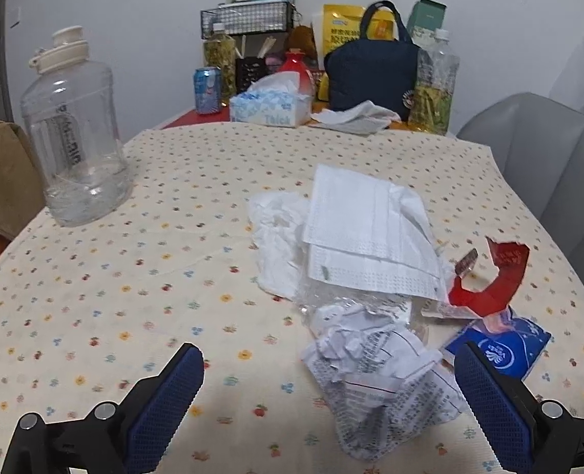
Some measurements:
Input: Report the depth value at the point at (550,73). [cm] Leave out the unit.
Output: 73.9
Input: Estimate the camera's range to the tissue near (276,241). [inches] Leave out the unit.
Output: 9.7
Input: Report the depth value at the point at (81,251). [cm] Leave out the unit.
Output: 27.0
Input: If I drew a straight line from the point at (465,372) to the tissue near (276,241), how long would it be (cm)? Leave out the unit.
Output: 17.6
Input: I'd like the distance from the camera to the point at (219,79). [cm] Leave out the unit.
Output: 65.7
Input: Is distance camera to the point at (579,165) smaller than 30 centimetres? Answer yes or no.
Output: No
